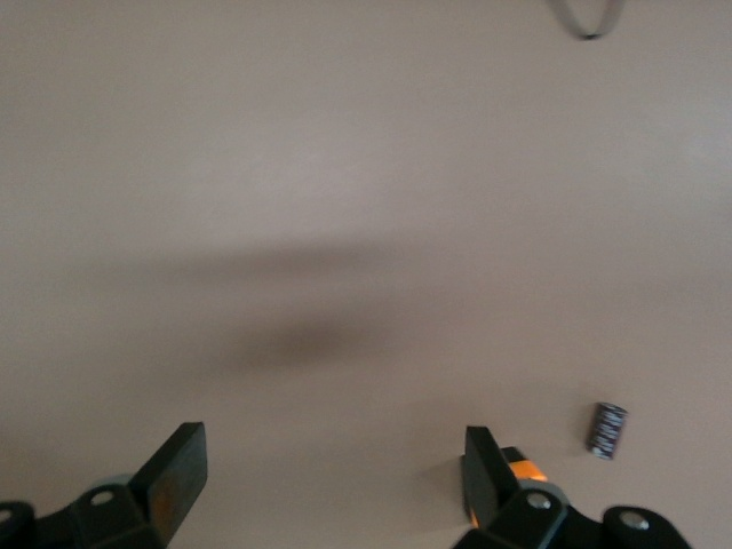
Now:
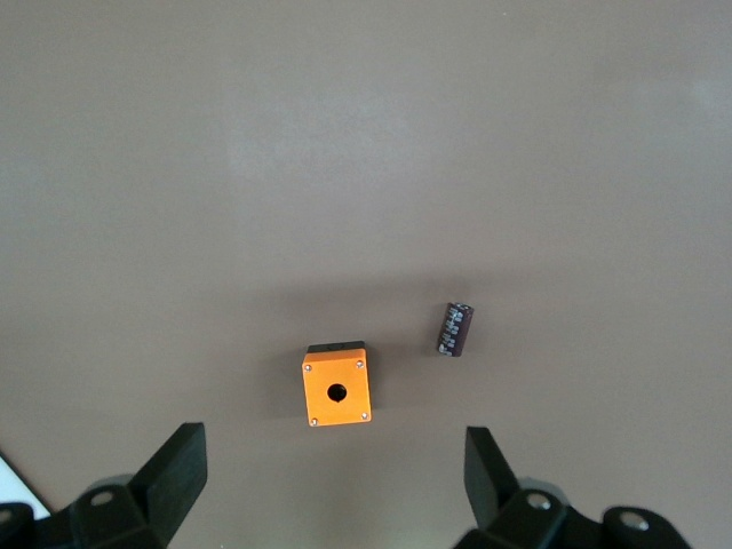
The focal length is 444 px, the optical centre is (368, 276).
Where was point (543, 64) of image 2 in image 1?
[695, 174]
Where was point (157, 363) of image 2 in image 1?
[301, 486]
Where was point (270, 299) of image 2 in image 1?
[427, 410]
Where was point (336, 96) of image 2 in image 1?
[507, 203]
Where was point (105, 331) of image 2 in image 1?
[245, 456]
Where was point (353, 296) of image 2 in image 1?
[510, 402]
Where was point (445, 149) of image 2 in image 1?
[604, 254]
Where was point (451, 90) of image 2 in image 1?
[613, 198]
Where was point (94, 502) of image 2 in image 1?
on the gripper
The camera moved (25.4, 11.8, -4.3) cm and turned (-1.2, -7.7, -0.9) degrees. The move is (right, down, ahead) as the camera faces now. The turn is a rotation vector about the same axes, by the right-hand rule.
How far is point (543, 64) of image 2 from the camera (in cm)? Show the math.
In image 1: (695, 174)
Lens distortion: small
Without the rotation = (695, 174) rotated by (1.2, 7.7, 0.9) degrees = (802, 157)
Disparity in x = 802 - 543 = 259 px
Pixels from centre = 802 - 368 = 434 px
Depth = (focal length * move right - pixels from centre * move ahead) / disparity = (444 * 25.4 - 434 * (-4.3)) / 259 = (11277.6 - (-1866.2)) / 259 = 13143.8 / 259 = 50.7 cm
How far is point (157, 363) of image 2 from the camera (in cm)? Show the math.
In image 1: (301, 486)
Lens distortion: small
Without the rotation = (301, 486) rotated by (1.2, 7.7, 0.9) degrees = (358, 472)
Disparity in x = 358 - 157 = 201 px
Pixels from centre = 358 - 368 = -10 px
Depth = (focal length * move right - pixels from centre * move ahead) / disparity = (444 * 25.4 - (-10) * (-4.3)) / 201 = (11277.6 - 43) / 201 = 11234.6 / 201 = 55.9 cm
